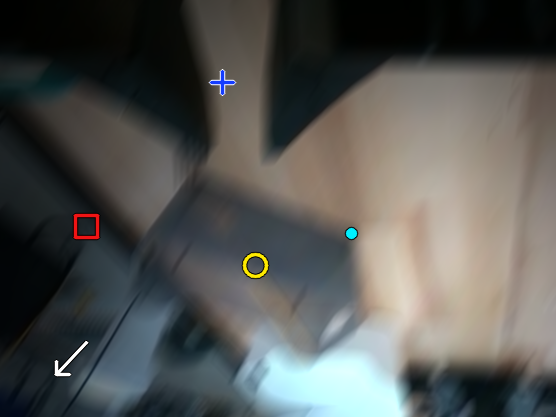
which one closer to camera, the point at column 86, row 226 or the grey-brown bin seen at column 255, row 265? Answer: The grey-brown bin seen at column 255, row 265
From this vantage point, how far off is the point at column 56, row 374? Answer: Roughly 379.3cm
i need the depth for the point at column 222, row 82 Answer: Roughly 26.7cm
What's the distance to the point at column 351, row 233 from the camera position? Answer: Roughly 35.8cm
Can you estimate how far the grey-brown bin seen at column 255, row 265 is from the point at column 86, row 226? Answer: Roughly 190.7cm
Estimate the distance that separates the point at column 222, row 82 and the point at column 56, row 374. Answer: Roughly 455.8cm
